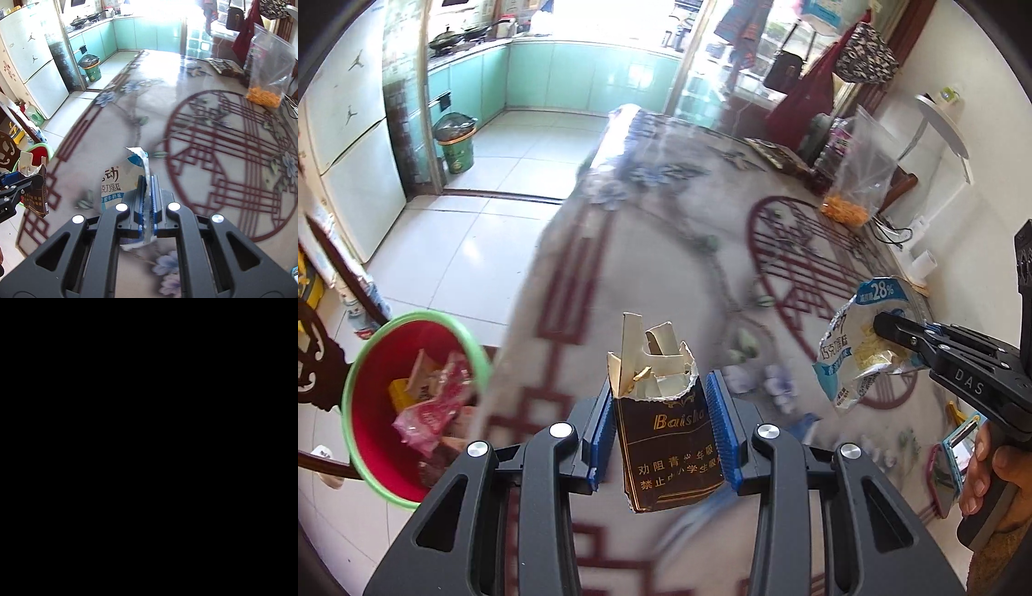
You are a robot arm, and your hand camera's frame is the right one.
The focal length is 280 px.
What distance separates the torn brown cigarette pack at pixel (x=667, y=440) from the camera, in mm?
It's roughly 104 millimeters from the lens.
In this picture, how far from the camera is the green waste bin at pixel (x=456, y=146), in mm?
It's roughly 1138 millimeters from the lens.
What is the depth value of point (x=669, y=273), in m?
0.296 meters from the camera.
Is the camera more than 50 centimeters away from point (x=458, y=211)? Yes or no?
Yes.
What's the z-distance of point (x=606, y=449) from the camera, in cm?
It's roughly 8.5 centimeters from the lens.
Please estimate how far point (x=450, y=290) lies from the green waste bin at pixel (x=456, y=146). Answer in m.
Roughly 0.997 meters.
